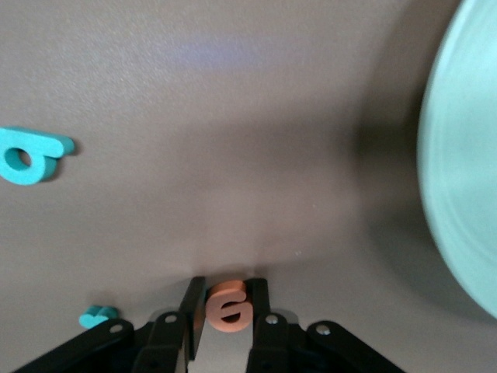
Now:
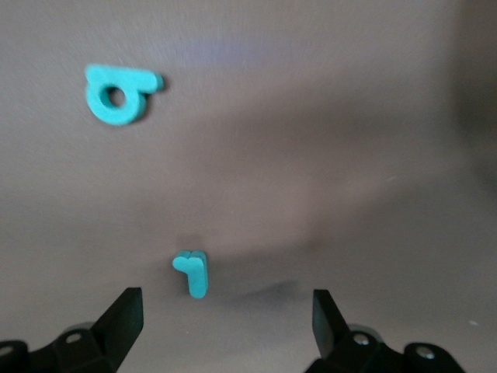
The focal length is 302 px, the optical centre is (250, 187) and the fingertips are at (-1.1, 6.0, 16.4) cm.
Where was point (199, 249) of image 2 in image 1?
[110, 304]
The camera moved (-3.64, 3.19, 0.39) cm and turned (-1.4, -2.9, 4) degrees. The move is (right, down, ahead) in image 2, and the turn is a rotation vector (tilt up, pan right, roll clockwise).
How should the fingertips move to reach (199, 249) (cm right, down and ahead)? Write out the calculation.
Match in image 1: (110, 304)
Lens distortion: small
Corrected for the turn = (110, 304) rotated by (1.4, 2.9, -4) degrees = (137, 302)
Parallax in x = 137 - 199 = -62 px
Pixels from centre = 137 - 250 = -113 px
Depth = (focal length * move right - pixels from centre * move ahead) / parallax = (302 * (-3.64) - (-113) * 0.39) / (-62) = (-1099.28 - (-44.07)) / (-62) = -1055.21 / (-62) = 17.0 cm
Right of the camera = (x - centre x) * depth / focal length = (199 - 250) * 17.0 / 302 = -2.9 cm
Down from the camera = (y - centre y) * depth / focal length = (249 - 187) * 17.0 / 302 = 3.5 cm
Offset = (right, down, depth) - fingertips = (-2.9, 3.5, 17.0) - (-1.1, 6.0, 16.4) = (-1.8, -2.5, 0.6) cm
Would closing now pinch that exact spot? no
